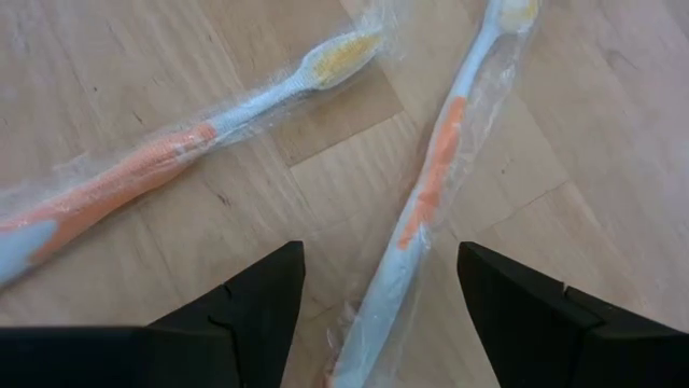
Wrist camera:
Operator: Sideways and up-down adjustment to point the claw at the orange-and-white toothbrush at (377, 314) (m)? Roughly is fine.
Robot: Shift 0.00 m to the left and 0.02 m down.
